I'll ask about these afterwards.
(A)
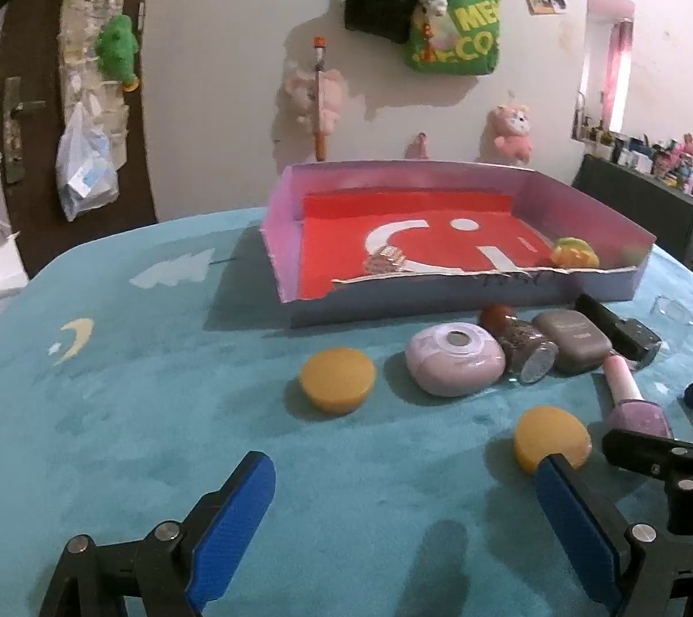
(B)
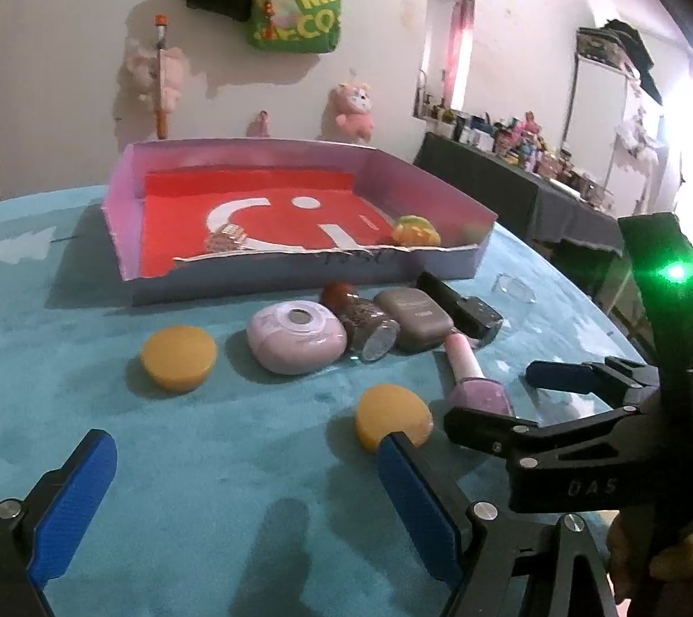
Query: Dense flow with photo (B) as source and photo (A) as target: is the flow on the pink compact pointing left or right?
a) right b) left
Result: a) right
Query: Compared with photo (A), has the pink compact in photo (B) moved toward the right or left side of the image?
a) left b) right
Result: a) left
